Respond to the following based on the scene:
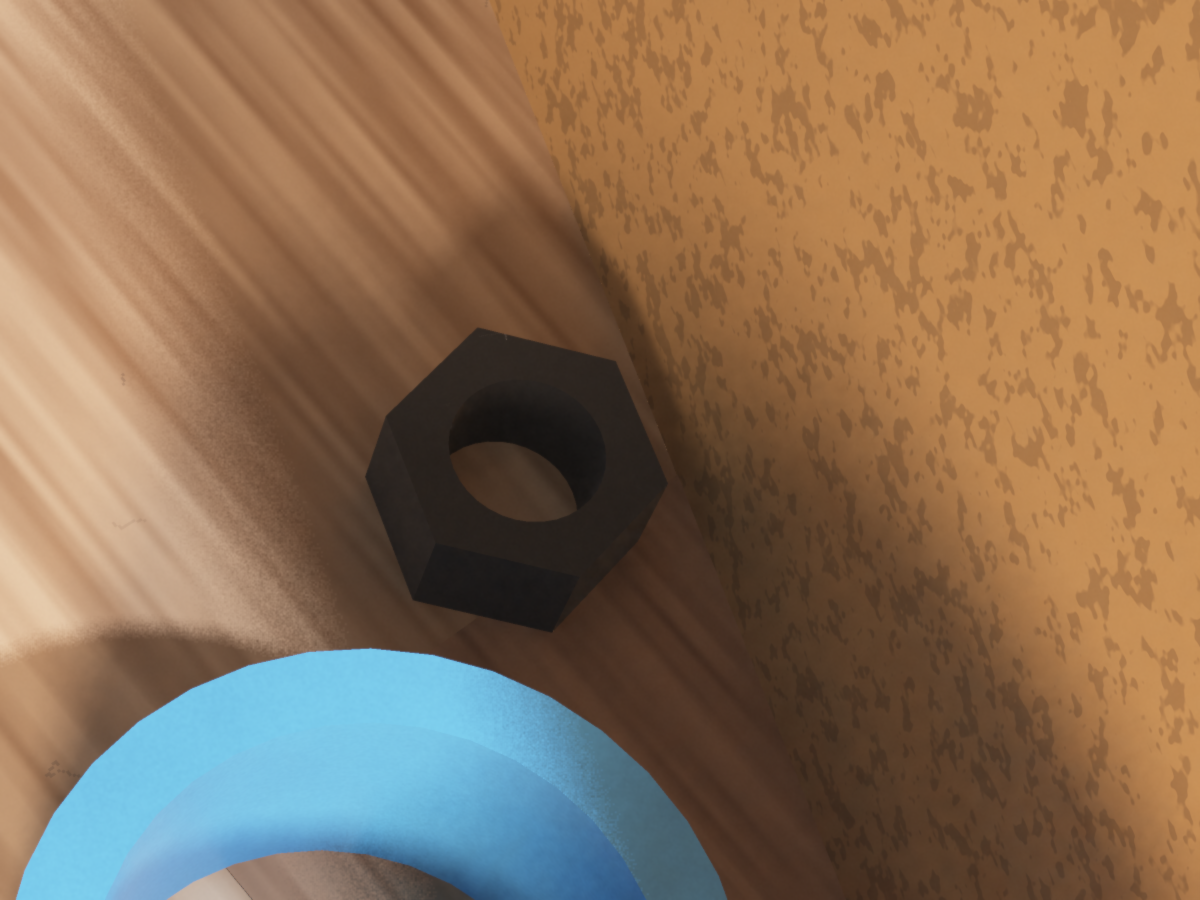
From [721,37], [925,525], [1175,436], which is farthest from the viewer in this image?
[721,37]

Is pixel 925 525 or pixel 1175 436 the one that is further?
pixel 925 525

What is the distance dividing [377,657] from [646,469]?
71 millimetres

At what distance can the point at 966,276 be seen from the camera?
15.75 inches

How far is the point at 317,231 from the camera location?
0.51m

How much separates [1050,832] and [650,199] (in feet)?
0.43

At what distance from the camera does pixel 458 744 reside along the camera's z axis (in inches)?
16.73

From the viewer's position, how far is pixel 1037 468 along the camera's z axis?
39.3 cm

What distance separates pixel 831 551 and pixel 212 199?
124 mm

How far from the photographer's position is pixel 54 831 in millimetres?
404

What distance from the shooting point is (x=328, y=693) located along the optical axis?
1.383 ft

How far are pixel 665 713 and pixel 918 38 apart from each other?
0.428 ft

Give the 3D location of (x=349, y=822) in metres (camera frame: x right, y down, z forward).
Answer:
(-0.036, 0.054, 0.453)

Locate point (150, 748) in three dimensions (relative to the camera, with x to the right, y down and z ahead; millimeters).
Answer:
(-59, 39, 412)

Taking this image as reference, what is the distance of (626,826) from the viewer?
0.42 meters

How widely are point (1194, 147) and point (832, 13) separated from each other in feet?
0.28

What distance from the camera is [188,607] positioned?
0.48m

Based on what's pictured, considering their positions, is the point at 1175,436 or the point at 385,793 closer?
the point at 1175,436

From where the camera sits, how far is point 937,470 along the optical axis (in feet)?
1.38

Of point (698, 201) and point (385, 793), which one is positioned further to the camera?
point (698, 201)

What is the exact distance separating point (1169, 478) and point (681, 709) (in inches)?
5.46

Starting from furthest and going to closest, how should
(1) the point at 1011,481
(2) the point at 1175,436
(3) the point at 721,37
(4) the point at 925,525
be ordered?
(3) the point at 721,37 → (4) the point at 925,525 → (1) the point at 1011,481 → (2) the point at 1175,436

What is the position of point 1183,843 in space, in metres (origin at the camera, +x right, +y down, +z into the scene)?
(0.070, 0.047, 0.378)
